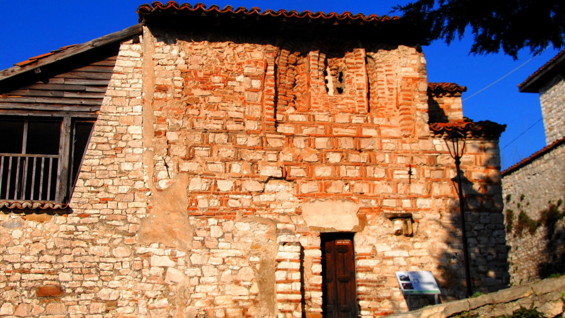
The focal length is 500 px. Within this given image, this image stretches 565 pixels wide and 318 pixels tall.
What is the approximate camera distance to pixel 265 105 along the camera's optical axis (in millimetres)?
8430

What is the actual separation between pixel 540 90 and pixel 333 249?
14.3m

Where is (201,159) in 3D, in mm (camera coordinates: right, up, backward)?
(-1321, 0, -8078)

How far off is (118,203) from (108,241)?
0.59 meters

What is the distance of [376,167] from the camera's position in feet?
27.5

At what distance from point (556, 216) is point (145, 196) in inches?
453

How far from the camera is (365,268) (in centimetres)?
788

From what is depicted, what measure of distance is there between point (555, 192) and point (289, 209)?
9.80 meters

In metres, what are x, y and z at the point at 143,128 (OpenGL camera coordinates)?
(-2.27, 0.49, -8.12)

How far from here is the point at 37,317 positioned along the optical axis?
284 inches

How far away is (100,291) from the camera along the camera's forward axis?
24.2 feet

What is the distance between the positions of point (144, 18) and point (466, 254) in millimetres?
6517

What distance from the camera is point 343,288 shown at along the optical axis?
312 inches

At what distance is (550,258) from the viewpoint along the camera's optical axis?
1363 cm

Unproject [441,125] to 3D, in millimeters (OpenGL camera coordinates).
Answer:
(2722, 580, -8500)

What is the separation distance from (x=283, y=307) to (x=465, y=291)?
2941 millimetres

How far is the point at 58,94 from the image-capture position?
8.24 metres

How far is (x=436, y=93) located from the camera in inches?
364
